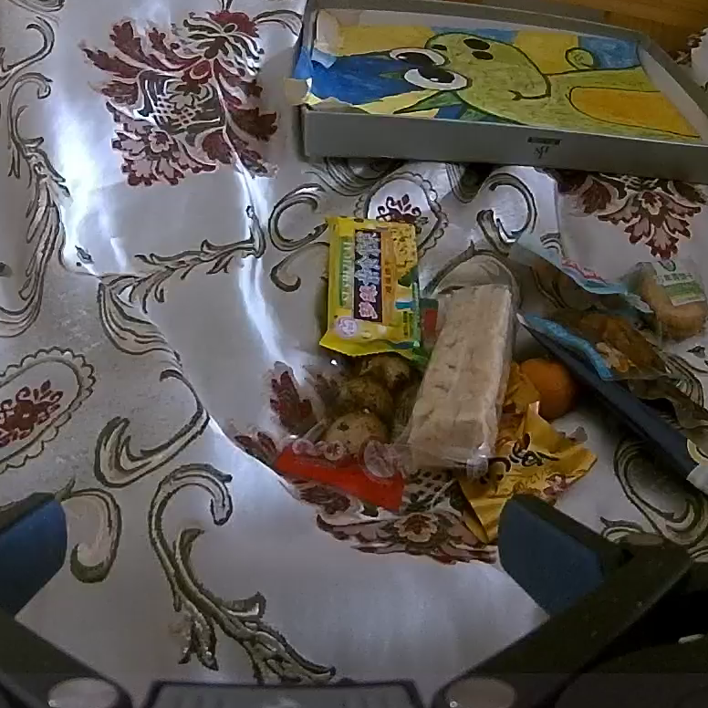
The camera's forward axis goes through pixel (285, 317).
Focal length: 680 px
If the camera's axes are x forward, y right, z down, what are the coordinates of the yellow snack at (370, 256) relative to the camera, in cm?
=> (39.3, 5.1, -4.6)
